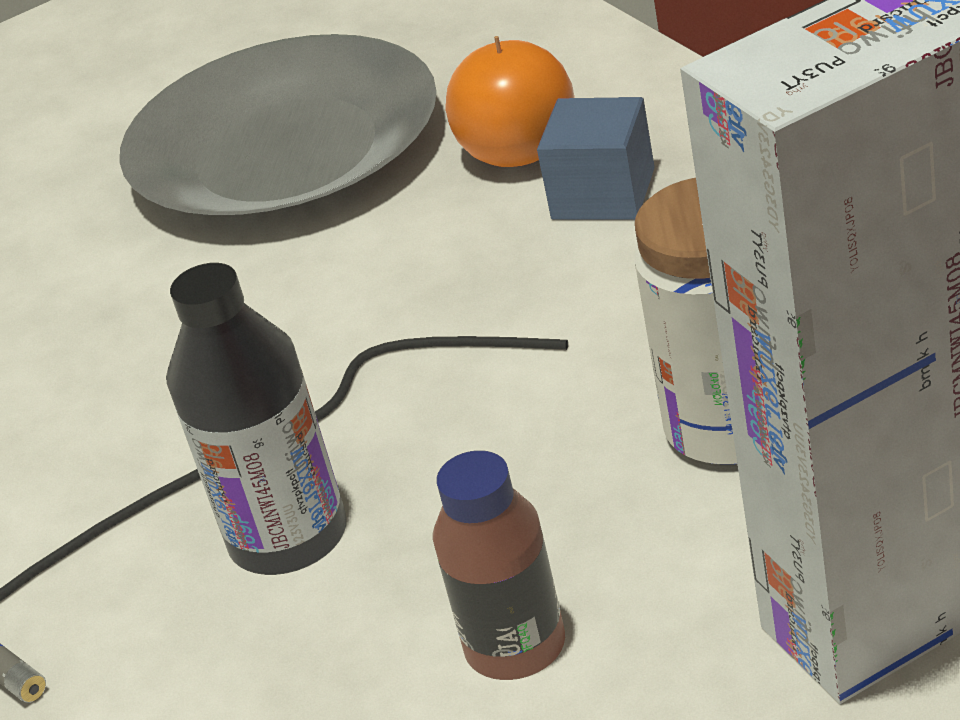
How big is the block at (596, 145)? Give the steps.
Actual span ≈ 6.7 cm
Endpoints: (596, 98), (596, 219)
Span in the image = 219 - 98 = 121 px
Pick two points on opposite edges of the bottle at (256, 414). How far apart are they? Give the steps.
Actual span ≈ 5.8 cm
Endpoints: (186, 438), (309, 397)
Span in the image = √((309 - 186)² + (438 - 397)²) = 130 px
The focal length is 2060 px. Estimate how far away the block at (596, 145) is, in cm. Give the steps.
Depth = focal length × actual span / span in the image = 2060 × 6.7 / 121 = 114.1 cm
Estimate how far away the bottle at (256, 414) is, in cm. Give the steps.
Depth = focal length × actual span / span in the image = 2060 × 5.8 / 130 = 91.9 cm
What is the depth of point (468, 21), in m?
1.34
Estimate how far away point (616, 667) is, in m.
0.88
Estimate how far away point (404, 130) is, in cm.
122.5
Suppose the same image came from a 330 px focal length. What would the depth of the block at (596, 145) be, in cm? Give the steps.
Depth = focal length × actual span / span in the image = 330 × 6.7 / 121 = 18.3 cm
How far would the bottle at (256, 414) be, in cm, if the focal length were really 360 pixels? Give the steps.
Depth = focal length × actual span / span in the image = 360 × 5.8 / 130 = 16.1 cm
